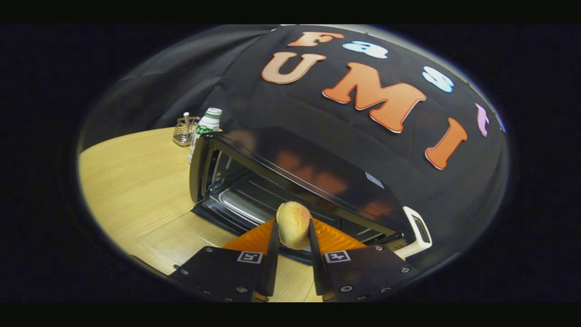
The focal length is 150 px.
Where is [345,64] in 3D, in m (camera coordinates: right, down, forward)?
(0.199, -0.472, 0.413)

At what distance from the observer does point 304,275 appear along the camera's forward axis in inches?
7.94

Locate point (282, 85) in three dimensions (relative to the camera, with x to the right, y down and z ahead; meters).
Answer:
(-0.048, -0.395, 0.519)

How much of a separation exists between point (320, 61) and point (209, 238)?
720mm

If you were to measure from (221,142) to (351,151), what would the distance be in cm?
46.8

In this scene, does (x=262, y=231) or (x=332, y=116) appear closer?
(x=262, y=231)

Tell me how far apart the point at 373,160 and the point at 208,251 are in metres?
0.569

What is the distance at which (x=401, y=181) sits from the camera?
488mm

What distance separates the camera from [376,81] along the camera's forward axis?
1.291ft

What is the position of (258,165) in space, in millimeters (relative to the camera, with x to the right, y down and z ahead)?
(-38, -5, 156)

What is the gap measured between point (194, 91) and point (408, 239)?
3.469 ft

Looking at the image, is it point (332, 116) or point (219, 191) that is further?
point (332, 116)

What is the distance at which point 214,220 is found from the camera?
22.7 cm

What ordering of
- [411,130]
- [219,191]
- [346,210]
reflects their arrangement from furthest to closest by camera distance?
1. [411,130]
2. [219,191]
3. [346,210]

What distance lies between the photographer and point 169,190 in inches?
8.89

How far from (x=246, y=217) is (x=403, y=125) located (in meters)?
0.587

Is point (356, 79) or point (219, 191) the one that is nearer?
point (219, 191)

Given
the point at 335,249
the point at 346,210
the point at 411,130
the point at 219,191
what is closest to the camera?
the point at 335,249

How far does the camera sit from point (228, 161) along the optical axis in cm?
22.0

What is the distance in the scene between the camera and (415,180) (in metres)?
0.461

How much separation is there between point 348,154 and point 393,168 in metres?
0.195

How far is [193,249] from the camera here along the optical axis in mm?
160

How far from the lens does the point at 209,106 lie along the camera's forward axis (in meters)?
0.674
